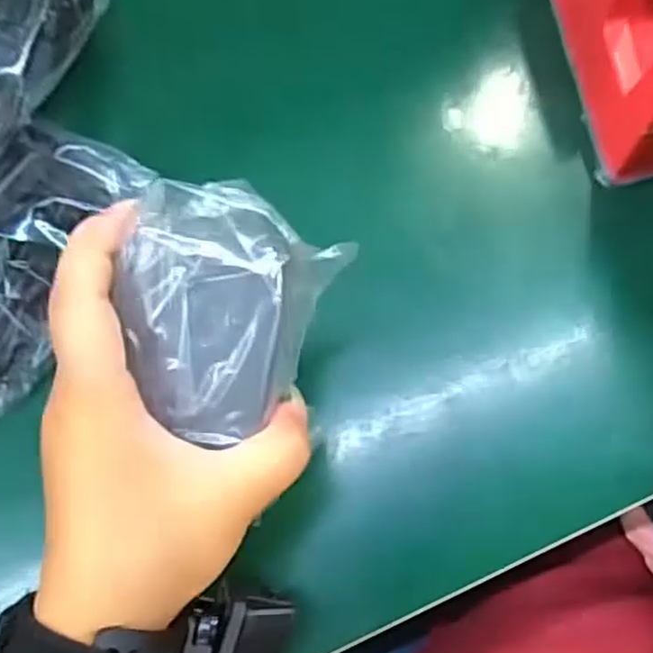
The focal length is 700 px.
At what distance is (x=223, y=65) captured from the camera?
15.24 inches

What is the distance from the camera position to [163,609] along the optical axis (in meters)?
0.227

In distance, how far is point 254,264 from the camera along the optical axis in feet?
0.775

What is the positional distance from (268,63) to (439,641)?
1.053 feet

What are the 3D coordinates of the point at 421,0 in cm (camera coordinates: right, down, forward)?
(5.4, -15.7, 39.9)

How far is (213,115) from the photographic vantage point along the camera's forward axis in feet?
1.256

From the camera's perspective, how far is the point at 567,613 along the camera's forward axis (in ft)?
1.161

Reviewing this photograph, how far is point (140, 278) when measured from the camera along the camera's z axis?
0.799 ft

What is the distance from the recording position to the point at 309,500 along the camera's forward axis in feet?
1.202

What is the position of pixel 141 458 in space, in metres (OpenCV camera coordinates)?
(-0.054, 0.043, 0.225)

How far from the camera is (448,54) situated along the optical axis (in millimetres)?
400

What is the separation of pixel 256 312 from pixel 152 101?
0.171 meters

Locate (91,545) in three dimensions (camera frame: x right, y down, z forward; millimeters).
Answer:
(-71, 70, 224)

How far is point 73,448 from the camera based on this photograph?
23.1 cm

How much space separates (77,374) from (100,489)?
0.036m
